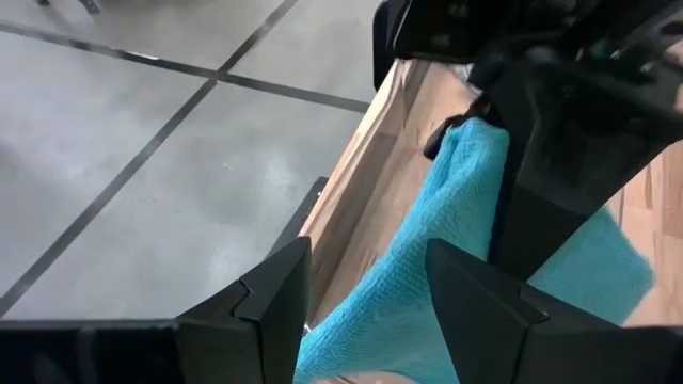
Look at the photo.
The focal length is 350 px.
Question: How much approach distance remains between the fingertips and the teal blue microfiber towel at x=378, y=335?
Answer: Roughly 0.6 cm

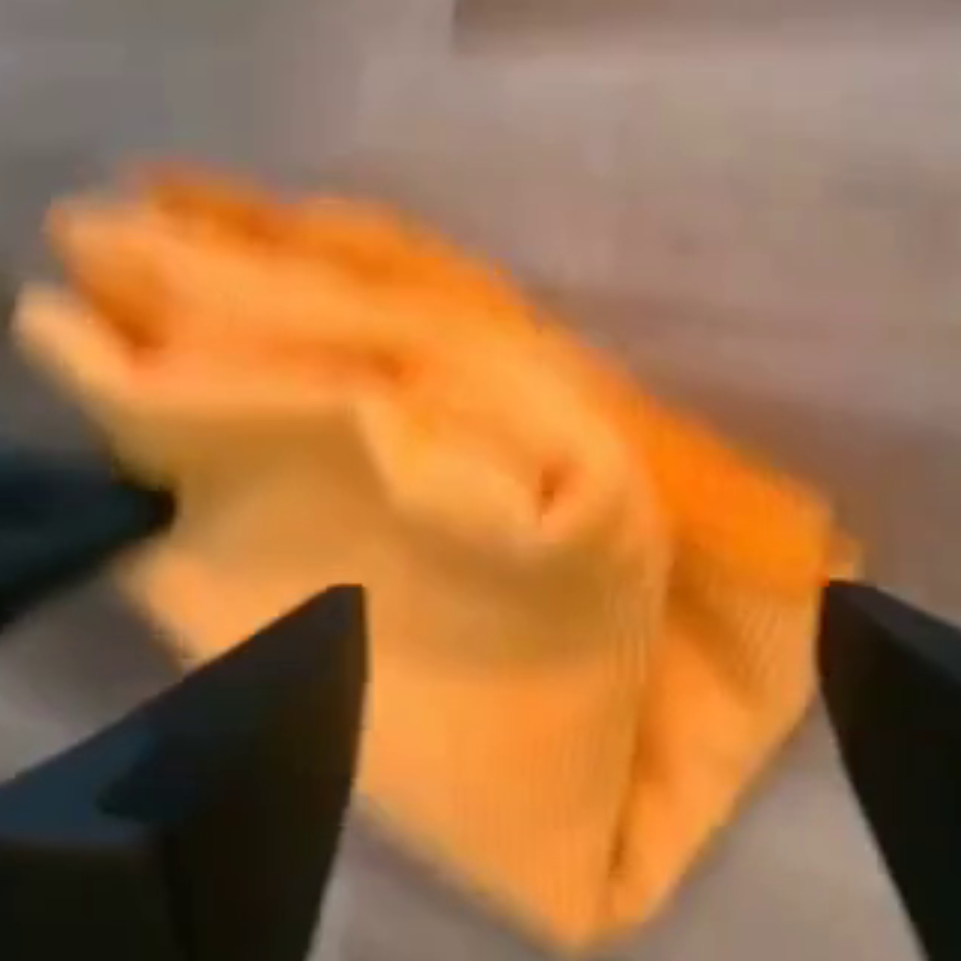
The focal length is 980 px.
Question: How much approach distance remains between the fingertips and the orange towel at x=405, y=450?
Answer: Roughly 6.8 cm

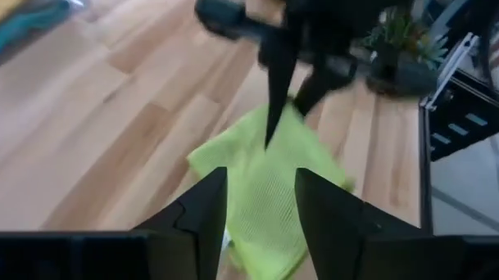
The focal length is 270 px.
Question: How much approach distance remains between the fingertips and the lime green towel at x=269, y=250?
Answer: Roughly 10.5 cm

